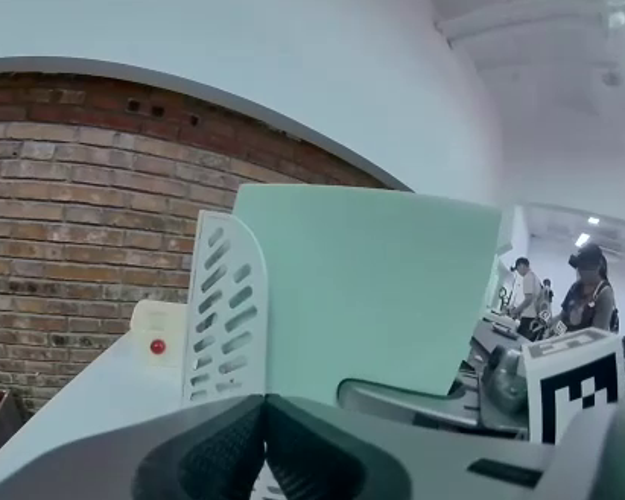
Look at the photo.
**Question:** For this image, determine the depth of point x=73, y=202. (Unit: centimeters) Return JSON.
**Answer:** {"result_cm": 43.1}

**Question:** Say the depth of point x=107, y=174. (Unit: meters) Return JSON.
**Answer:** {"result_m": 0.487}

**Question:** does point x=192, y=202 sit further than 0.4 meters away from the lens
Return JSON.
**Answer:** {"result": true}

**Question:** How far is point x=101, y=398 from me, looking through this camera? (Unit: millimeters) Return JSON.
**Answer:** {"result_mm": 211}

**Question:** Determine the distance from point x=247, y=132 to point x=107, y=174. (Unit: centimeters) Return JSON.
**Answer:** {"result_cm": 47.0}

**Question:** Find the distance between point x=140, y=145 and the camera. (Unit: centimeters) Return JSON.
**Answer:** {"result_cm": 53.7}

